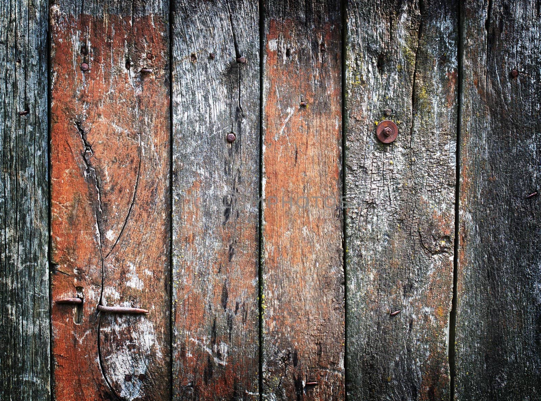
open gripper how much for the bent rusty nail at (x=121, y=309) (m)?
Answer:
0.008 m
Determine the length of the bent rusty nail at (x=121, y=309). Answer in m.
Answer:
0.060 m
